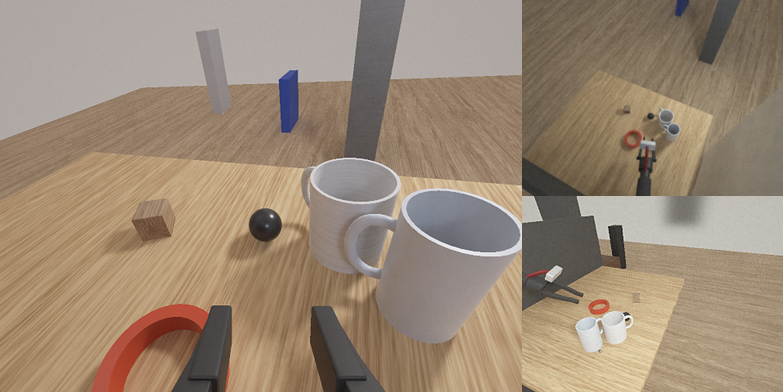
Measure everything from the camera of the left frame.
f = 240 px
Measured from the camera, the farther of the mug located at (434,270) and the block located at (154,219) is the block.
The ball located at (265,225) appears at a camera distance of 29.0 cm.
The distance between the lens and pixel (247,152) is 231.1 cm.
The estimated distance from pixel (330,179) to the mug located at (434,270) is 14.7 cm.
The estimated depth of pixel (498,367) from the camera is 18.8 cm.
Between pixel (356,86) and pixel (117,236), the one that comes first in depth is pixel (117,236).
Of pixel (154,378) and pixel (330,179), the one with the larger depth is pixel (330,179).
